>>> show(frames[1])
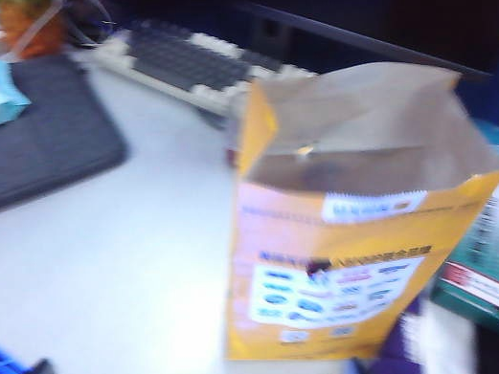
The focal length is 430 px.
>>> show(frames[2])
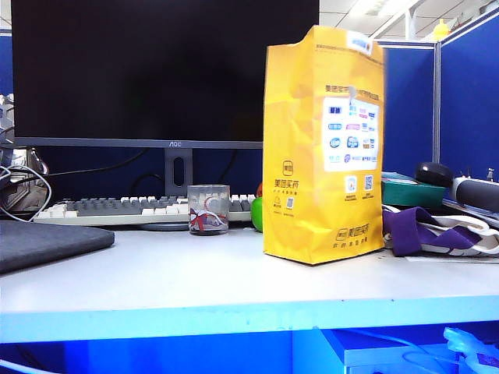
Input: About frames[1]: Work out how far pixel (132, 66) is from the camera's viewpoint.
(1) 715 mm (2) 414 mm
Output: (1)
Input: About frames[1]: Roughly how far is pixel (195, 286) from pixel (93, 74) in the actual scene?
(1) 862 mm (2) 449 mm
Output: (2)
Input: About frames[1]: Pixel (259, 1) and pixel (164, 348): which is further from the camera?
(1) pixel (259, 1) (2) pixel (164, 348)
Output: (1)
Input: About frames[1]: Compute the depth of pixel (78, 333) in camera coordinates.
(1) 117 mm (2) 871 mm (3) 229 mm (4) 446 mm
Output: (4)
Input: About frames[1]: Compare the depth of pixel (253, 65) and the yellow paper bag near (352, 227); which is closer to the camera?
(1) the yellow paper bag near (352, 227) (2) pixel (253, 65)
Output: (1)
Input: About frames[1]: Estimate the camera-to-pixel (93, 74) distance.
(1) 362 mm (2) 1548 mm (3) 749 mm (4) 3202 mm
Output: (3)
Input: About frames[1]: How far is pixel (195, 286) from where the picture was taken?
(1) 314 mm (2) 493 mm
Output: (2)
